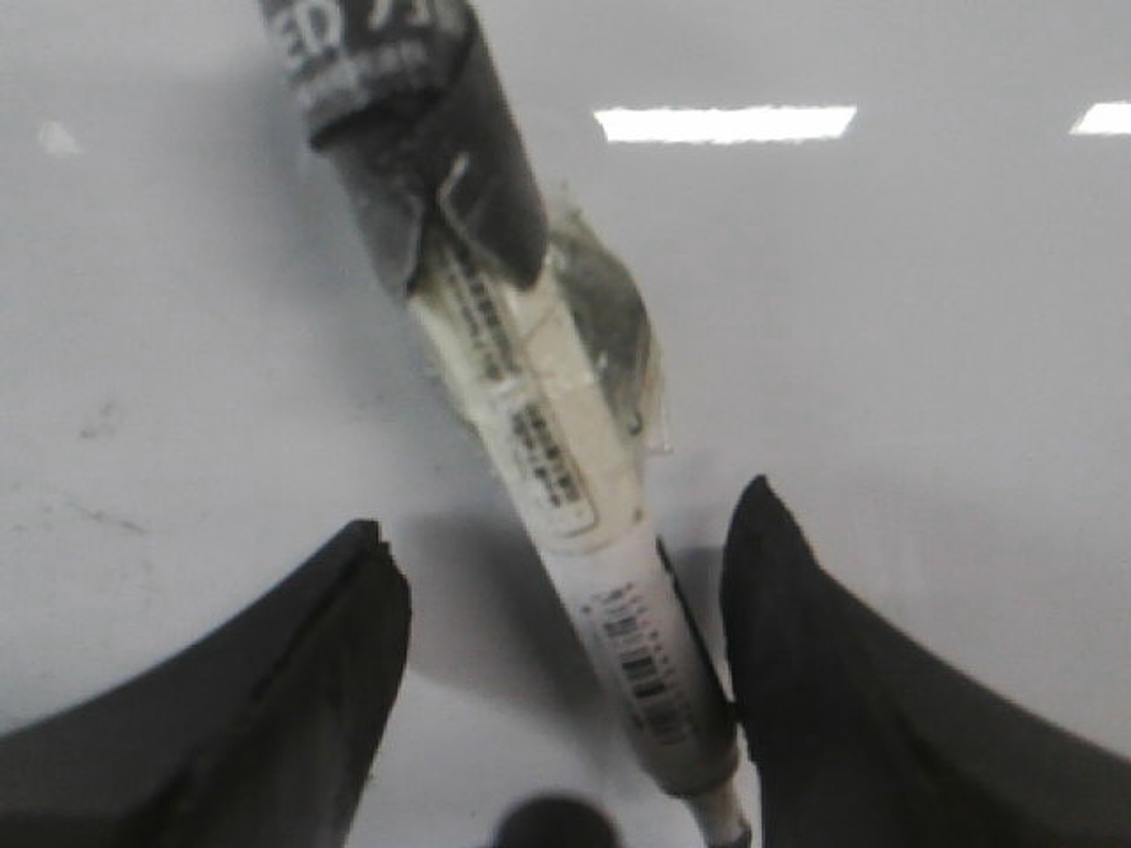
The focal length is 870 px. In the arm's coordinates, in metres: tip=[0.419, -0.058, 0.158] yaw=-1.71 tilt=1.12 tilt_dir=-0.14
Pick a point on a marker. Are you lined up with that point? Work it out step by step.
Marker: at (532, 317)
Spot straight below the gripper: (563, 635)
Error right in the picture ≈ -0.006 m
Error up in the picture ≈ 0.014 m
Picture right, in the arm's axes = (cos(yaw), sin(yaw)) = (cos(-1.71), sin(-1.71)) = (-0.139, -0.990)
Picture up, in the arm's axes = (-sin(yaw), cos(yaw)) = (0.990, -0.139)
Move = error right * picture right + error up * picture up = -0.006 * (-0.139, -0.990) + 0.014 * (0.990, -0.139) = (0.015, 0.004) m
Goal = tip + move = (0.419, -0.058) + (0.015, 0.004) = (0.434, -0.054) m
Length of the move = sqrt(0.015^2 + 0.004^2) = 0.016 m
Lined up (within 0.02 m)? 0.016 < 0.02, so yes
